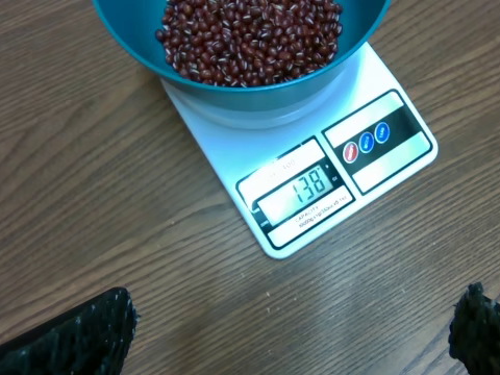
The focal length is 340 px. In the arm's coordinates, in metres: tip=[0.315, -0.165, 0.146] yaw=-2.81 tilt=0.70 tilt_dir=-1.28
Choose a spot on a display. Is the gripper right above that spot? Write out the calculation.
Display: at (309, 186)
Spot straight below the gripper: (292, 287)
Gap right in the picture ≈ 0.012 m
Gap up in the picture ≈ 0.069 m
Picture right, in the arm's axes = (cos(yaw), sin(yaw)) = (cos(-2.81), sin(-2.81)) = (-0.946, -0.326)
Picture up, in the arm's axes = (-sin(yaw), cos(yaw)) = (0.326, -0.946)
Move = gap right * picture right + gap up * picture up = 0.012 * (-0.946, -0.326) + 0.069 * (0.326, -0.946) = (0.011, -0.069) m
Goal = tip + move = (0.315, -0.165) + (0.011, -0.069) = (0.326, -0.234) m
Length of the move = sqrt(0.011^2 + (-0.069)^2) = 0.070 m
Lined up (within 0.02 m)? 0.070 >= 0.02, so no
